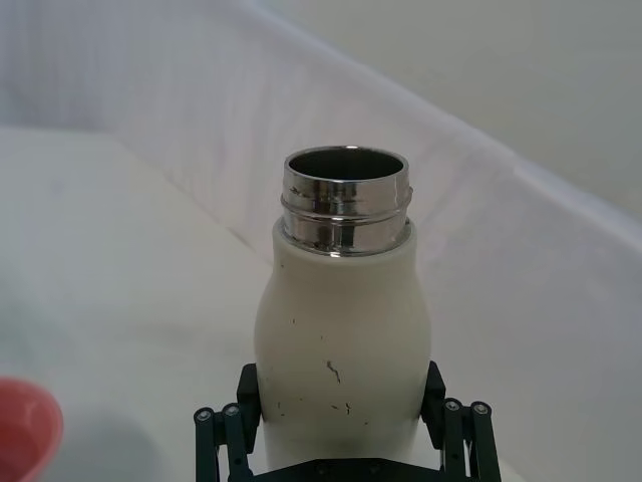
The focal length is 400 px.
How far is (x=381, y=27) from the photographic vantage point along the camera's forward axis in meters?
0.48

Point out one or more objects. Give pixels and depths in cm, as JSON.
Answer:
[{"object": "cream-white thermos", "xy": [341, 332], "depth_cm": 12.5}]

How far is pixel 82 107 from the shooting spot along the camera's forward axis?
0.73 meters

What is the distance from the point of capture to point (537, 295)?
16.71 inches

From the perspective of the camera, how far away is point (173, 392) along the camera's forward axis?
0.35 meters

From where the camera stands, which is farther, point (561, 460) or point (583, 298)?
point (561, 460)

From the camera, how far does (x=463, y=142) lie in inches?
17.02

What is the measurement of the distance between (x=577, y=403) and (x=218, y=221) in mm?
535

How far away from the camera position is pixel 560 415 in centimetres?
43.7

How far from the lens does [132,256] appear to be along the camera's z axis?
47.5cm

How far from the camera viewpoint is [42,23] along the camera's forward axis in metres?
0.73

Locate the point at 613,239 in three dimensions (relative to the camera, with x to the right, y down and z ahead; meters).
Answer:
(0.285, -0.008, 0.385)

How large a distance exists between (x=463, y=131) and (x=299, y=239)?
0.37m

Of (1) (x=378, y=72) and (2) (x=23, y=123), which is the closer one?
(1) (x=378, y=72)

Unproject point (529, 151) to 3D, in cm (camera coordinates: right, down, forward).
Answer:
(22.5, -10.6, 43.1)

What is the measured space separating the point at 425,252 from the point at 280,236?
37.4cm

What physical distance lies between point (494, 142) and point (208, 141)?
40.9cm

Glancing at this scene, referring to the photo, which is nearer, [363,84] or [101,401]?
[101,401]
